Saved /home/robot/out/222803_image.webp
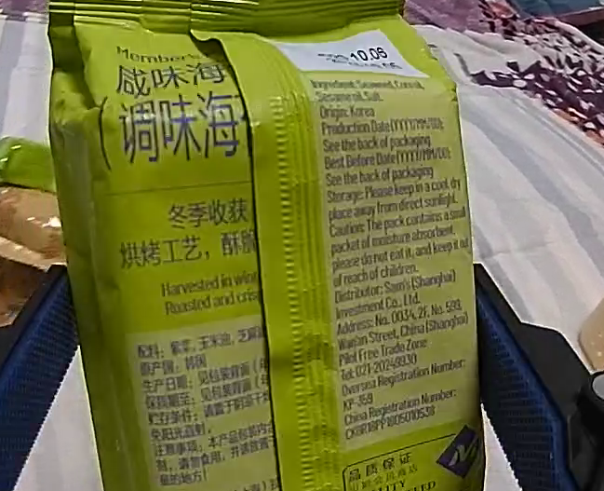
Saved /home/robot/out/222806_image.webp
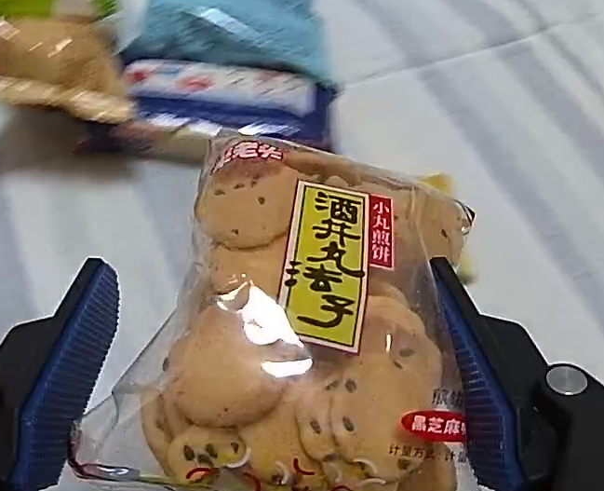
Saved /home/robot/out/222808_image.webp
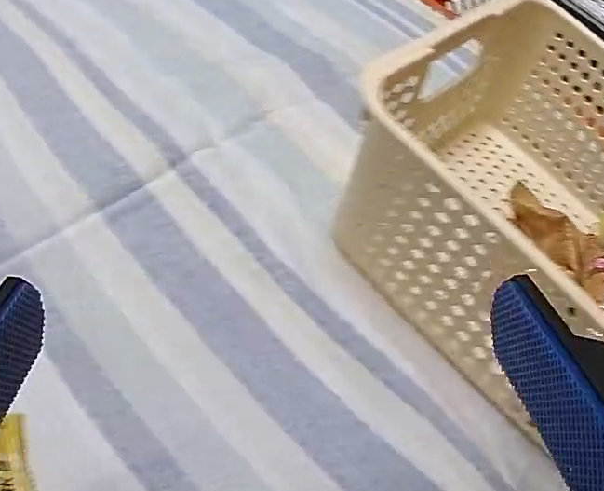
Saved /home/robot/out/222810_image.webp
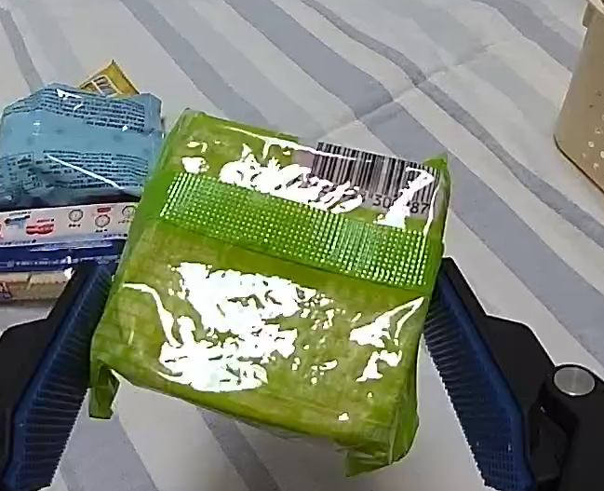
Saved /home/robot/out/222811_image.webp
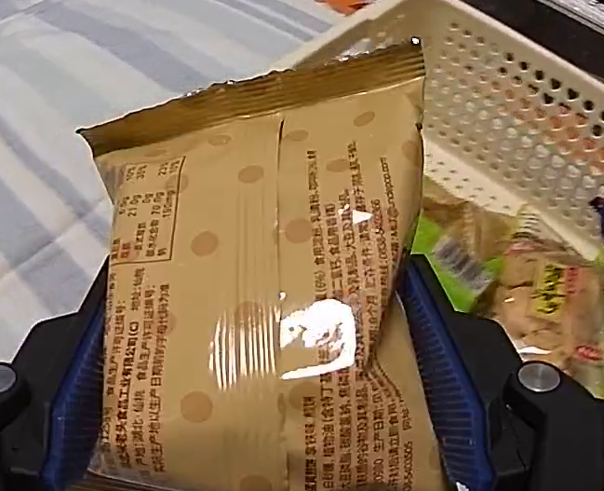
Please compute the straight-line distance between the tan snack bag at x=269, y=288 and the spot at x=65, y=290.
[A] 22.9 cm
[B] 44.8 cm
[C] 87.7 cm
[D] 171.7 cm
[A] 22.9 cm

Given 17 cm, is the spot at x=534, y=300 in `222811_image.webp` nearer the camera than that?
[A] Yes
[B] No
[B] No

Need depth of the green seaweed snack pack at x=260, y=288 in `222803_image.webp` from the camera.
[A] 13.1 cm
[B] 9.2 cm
[B] 9.2 cm

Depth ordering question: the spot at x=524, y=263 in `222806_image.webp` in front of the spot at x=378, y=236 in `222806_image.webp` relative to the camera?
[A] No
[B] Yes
[A] No

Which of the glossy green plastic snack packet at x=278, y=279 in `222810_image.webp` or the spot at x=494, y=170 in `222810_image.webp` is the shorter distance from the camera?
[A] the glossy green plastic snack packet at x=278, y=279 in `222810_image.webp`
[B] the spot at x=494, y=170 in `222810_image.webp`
[A] the glossy green plastic snack packet at x=278, y=279 in `222810_image.webp`

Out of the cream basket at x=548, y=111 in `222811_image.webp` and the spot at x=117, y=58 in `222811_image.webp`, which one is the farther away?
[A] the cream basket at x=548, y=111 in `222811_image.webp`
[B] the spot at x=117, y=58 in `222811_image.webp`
[B] the spot at x=117, y=58 in `222811_image.webp`

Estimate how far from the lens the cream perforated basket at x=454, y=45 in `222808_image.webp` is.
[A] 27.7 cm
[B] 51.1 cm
[A] 27.7 cm

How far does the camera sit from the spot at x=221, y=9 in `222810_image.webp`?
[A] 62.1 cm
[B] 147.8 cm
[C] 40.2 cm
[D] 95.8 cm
[C] 40.2 cm

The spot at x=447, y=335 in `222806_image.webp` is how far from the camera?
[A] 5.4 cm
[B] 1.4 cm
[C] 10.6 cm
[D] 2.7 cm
[C] 10.6 cm

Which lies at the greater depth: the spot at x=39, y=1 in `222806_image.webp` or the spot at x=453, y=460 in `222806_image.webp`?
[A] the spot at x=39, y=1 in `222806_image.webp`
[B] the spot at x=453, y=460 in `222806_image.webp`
[A] the spot at x=39, y=1 in `222806_image.webp`

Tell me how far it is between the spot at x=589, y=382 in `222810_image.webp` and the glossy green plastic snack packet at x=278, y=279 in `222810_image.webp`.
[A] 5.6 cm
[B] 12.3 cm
[A] 5.6 cm

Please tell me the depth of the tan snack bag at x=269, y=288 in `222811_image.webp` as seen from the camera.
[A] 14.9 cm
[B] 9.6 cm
[B] 9.6 cm

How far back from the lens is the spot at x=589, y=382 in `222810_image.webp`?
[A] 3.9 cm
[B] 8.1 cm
[B] 8.1 cm

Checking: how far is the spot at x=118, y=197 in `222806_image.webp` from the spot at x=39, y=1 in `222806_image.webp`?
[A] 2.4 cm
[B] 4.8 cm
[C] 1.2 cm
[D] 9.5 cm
[D] 9.5 cm

